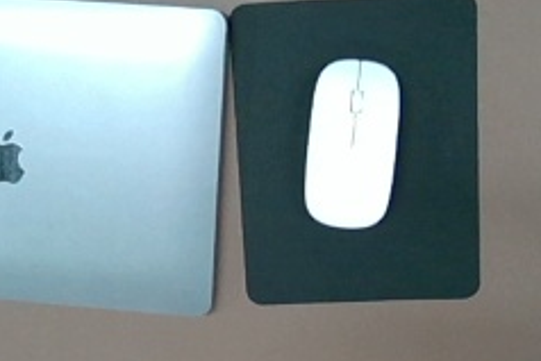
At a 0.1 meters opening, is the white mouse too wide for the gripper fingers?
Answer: No.
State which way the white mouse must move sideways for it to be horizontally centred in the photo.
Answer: left
